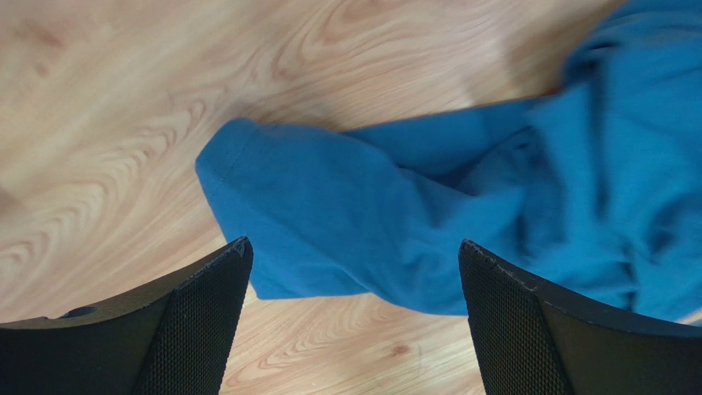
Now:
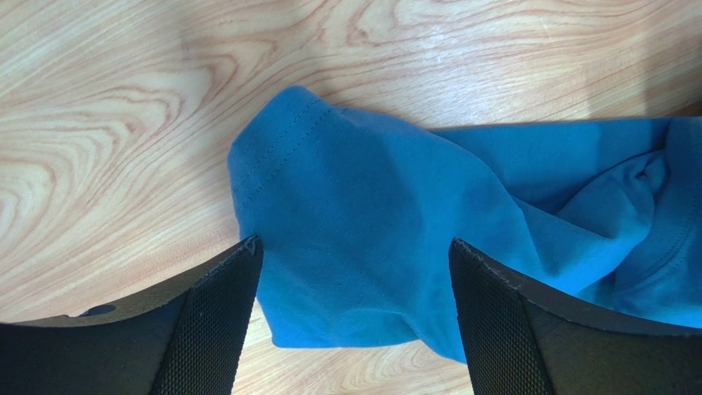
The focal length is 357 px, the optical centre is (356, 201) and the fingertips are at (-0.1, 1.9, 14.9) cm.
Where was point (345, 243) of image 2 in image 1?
[280, 215]
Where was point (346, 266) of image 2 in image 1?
[286, 234]
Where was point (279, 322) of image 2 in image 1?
[255, 280]
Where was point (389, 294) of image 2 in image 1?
[322, 251]
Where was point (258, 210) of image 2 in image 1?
[222, 202]
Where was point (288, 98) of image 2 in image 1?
[229, 127]
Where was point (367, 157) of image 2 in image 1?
[284, 156]
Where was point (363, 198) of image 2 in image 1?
[287, 183]
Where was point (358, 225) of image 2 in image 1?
[287, 201]
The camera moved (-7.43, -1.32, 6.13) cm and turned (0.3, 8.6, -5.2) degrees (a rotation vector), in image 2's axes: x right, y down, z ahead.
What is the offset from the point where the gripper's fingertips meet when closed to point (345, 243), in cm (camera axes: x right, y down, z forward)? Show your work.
In image 1: (280, 215)
Lens distortion: small
Without the rotation = (280, 215) rotated by (-0.3, -8.6, 5.2) degrees = (221, 208)
Shift in x = 221 - 345 = -124 px
Pixels from centre = 221 - 356 = -135 px
Depth = (focal length * move right - pixels from centre * move ahead) / shift = (357 * (-7.43) - (-135) * 6.13) / (-124) = (-2652.51 - (-827.55)) / (-124) = -1824.96 / (-124) = 14.7 cm
Right of the camera = (x - centre x) * depth / focal length = (345 - 356) * 14.7 / 357 = -0.5 cm
Down from the camera = (y - centre y) * depth / focal length = (243 - 201) * 14.7 / 357 = 1.7 cm
From the fingertips = (right, down, depth) - fingertips = (-0.5, 1.7, 14.7) - (-0.1, 1.9, 14.9) = (-0.4, -0.2, -0.2) cm
Is that point where the fingertips would close? yes
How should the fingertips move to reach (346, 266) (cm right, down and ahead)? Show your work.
In image 1: (286, 234)
Lens distortion: small
Without the rotation = (286, 234) rotated by (-0.3, -8.6, 5.2) degrees = (225, 228)
Shift in x = 225 - 346 = -121 px
Pixels from centre = 225 - 356 = -131 px
Depth = (focal length * move right - pixels from centre * move ahead) / shift = (357 * (-7.43) - (-131) * 6.13) / (-121) = (-2652.51 - (-803.03)) / (-121) = -1849.48 / (-121) = 15.3 cm
Right of the camera = (x - centre x) * depth / focal length = (346 - 356) * 15.3 / 357 = -0.4 cm
Down from the camera = (y - centre y) * depth / focal length = (266 - 201) * 15.3 / 357 = 2.8 cm
From the fingertips = (right, down, depth) - fingertips = (-0.4, 2.8, 15.3) - (-0.1, 1.9, 14.9) = (-0.3, 0.9, 0.4) cm
Is that point where the fingertips would close? yes
